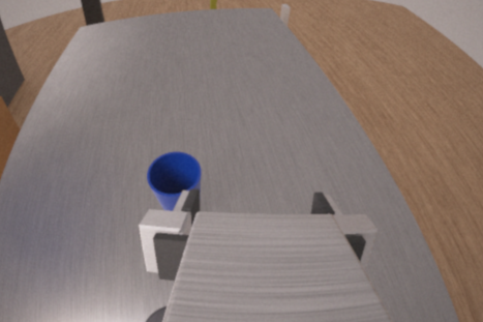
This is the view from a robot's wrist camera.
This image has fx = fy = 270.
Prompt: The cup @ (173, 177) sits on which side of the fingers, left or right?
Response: Left.

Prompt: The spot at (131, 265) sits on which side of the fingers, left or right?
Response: Left.

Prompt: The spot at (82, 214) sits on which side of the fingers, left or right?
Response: Left.

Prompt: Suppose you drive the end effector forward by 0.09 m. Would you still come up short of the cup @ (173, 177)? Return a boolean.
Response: True

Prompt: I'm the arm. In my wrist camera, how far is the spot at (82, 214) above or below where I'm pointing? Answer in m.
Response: Down: 0.121 m.

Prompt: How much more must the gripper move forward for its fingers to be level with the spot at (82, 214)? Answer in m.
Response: 0.185 m.

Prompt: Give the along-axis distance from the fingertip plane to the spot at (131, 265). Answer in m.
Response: 0.131 m.

